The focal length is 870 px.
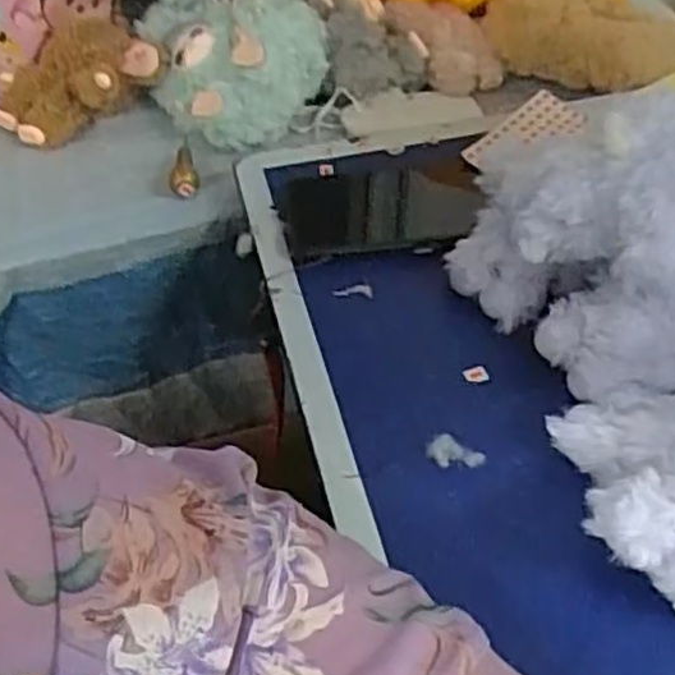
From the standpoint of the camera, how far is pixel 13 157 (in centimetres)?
66.4

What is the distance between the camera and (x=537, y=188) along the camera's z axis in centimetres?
47.3

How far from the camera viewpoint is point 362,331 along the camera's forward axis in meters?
0.51

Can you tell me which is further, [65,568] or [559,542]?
[559,542]

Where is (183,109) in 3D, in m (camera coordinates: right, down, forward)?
(-0.117, -0.173, 0.666)

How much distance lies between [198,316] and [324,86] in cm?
20.3

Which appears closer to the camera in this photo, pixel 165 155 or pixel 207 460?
pixel 207 460

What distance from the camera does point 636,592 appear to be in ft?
1.29

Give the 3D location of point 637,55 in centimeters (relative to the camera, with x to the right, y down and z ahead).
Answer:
(22.9, -21.6, 66.3)

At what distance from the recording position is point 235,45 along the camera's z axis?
2.078 ft

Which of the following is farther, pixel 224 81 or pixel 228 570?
pixel 224 81

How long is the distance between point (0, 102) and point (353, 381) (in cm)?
37.9

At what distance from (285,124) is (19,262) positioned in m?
0.22

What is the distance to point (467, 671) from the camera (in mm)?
320

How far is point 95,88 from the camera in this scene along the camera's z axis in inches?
25.37

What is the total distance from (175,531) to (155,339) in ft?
1.20

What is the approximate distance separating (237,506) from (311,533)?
36mm

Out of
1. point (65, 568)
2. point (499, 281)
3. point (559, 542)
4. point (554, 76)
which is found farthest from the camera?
point (554, 76)

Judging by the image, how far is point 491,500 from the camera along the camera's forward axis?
43.4cm

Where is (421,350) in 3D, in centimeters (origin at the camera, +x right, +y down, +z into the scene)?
(4.8, 0.8, 50.2)

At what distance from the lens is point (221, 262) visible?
0.64 meters

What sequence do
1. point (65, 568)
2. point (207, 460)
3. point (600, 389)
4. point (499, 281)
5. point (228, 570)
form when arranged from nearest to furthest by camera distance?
point (65, 568)
point (228, 570)
point (207, 460)
point (600, 389)
point (499, 281)

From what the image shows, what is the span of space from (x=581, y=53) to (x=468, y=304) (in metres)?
0.28
